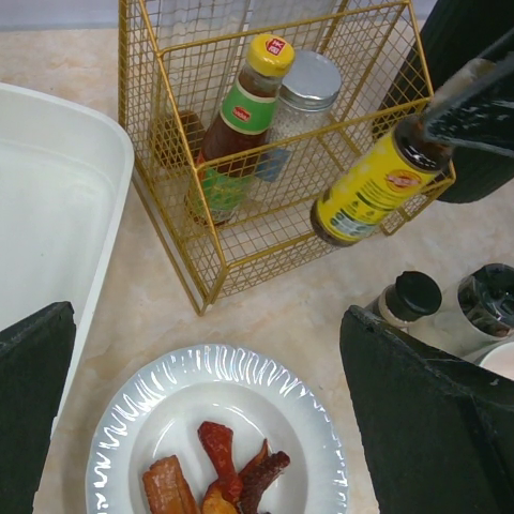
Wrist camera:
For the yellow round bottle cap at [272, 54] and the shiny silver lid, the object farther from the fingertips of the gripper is the shiny silver lid.
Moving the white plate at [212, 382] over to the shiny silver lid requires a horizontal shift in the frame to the right.
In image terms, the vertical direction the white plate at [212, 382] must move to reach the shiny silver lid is up.
